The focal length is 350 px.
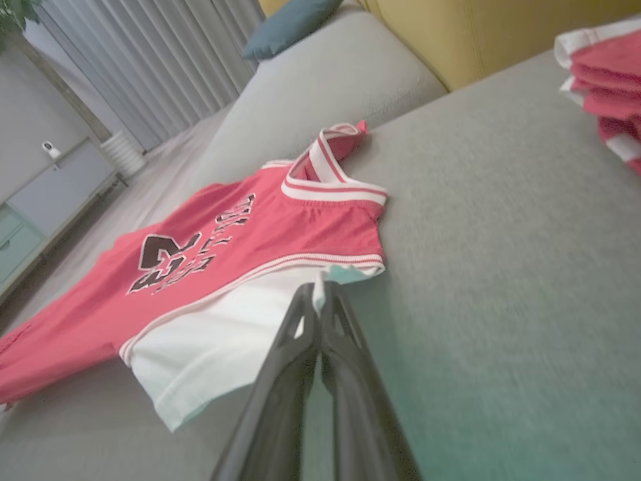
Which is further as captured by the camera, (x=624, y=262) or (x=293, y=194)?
(x=293, y=194)

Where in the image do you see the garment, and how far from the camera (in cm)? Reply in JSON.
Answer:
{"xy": [217, 265], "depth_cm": 25.0}

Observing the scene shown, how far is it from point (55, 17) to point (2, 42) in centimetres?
75.6

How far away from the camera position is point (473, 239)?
0.198 m

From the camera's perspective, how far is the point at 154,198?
2346 mm

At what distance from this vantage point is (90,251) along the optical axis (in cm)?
214.8

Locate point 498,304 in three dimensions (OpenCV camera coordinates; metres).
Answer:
(0.085, 0.031, 0.163)

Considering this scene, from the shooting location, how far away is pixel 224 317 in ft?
0.576

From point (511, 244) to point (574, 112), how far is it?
129mm

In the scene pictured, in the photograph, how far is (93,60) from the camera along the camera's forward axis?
3.558 meters

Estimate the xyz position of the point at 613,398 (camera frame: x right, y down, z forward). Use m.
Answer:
(0.108, 0.058, 0.120)

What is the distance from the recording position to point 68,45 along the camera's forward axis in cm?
348.0

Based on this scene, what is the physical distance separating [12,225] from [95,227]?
52.5 centimetres

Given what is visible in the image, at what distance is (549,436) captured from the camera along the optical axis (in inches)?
4.78

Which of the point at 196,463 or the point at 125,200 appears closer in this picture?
the point at 196,463

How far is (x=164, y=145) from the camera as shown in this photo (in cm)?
385.4

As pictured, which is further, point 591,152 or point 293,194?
point 293,194

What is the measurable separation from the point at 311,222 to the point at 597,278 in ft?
0.536
